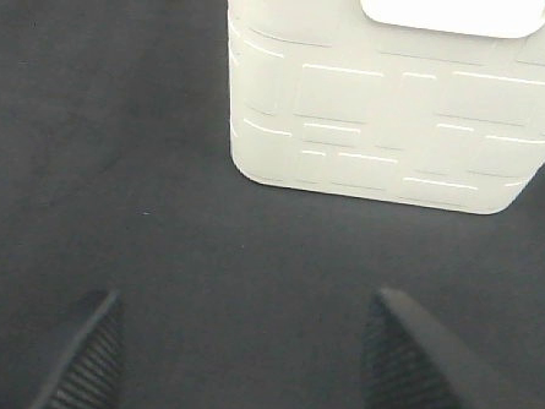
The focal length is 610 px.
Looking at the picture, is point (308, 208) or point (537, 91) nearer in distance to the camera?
point (537, 91)

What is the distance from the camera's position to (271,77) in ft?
1.20

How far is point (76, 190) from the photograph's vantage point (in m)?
0.44

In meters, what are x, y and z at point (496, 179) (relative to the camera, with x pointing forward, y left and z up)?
(0.424, -0.151, 0.017)

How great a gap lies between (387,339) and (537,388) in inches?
12.30

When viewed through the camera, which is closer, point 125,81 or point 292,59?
point 292,59

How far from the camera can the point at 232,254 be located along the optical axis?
1.377 feet

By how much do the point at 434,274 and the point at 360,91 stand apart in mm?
141

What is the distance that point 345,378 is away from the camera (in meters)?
0.38

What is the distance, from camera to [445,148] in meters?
0.40

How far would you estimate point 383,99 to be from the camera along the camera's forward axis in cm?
37.0

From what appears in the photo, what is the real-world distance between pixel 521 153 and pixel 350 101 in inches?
4.63

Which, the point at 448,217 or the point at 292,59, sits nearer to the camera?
the point at 292,59

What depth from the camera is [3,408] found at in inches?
3.22

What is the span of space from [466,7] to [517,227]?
20.2cm

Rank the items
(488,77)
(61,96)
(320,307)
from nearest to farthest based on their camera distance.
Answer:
(488,77), (320,307), (61,96)

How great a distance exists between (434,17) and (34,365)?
28.1cm

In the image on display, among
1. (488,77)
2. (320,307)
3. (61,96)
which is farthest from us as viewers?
(61,96)

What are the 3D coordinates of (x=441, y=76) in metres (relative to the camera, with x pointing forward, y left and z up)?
(0.352, -0.096, 0.073)

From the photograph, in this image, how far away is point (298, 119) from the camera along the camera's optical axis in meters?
0.39

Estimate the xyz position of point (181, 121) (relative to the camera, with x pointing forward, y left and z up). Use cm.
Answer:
(49.2, 7.4, 6.7)

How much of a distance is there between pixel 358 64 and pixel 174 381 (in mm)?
213

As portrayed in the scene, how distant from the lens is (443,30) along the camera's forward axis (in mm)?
320
